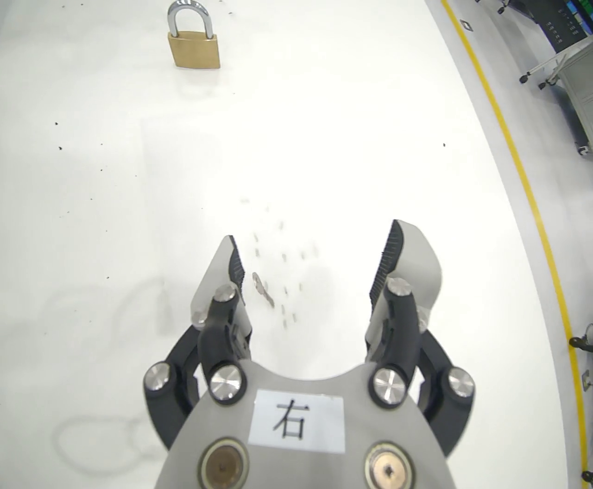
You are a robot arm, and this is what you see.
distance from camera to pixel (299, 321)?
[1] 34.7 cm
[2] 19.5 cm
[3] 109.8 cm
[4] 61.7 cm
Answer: 2
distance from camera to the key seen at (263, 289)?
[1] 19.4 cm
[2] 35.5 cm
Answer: 1
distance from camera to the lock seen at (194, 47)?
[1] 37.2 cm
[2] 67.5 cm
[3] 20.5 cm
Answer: 3
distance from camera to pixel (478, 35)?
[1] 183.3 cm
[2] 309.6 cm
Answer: 1
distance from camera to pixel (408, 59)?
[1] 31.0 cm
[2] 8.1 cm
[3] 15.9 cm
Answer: 1
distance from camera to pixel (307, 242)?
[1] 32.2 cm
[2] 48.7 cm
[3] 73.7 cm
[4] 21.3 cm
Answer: 4
